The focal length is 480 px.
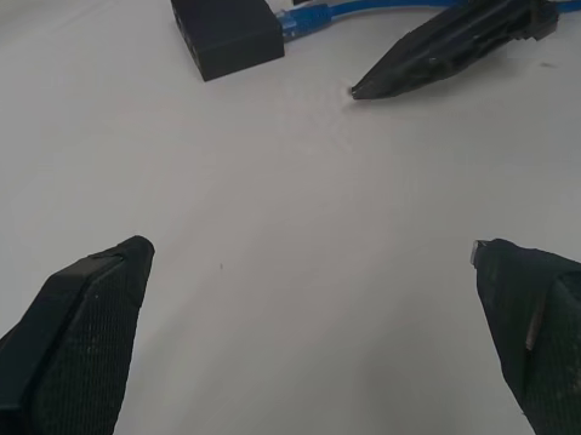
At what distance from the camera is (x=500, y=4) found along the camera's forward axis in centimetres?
20.3

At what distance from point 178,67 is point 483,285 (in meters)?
0.22

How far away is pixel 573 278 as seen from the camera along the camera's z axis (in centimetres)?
7.3

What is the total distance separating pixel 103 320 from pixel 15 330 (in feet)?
0.04

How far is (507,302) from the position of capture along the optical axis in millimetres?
88

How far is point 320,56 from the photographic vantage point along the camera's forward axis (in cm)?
25.7

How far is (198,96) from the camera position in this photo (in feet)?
0.81

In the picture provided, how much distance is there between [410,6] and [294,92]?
0.298 feet

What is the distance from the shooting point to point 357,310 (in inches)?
6.62

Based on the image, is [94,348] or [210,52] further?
[210,52]

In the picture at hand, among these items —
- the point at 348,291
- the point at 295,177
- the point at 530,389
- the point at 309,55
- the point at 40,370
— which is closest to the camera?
the point at 40,370

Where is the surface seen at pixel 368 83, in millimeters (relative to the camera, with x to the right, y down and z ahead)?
(35, -62, 221)

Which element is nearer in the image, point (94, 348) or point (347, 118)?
point (94, 348)

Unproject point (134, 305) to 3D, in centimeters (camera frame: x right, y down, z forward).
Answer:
(-3.0, 1.7, 9.1)

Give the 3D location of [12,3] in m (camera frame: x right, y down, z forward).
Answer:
(-0.191, -0.148, 0.320)

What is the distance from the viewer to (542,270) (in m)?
0.08

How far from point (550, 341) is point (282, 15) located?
0.752ft

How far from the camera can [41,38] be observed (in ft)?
0.97

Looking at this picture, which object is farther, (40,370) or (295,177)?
(295,177)

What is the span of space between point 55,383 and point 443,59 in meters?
0.20

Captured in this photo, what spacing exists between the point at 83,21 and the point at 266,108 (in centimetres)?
15.5

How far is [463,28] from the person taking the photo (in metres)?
0.20

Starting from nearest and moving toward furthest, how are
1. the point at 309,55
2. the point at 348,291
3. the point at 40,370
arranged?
the point at 40,370 < the point at 348,291 < the point at 309,55
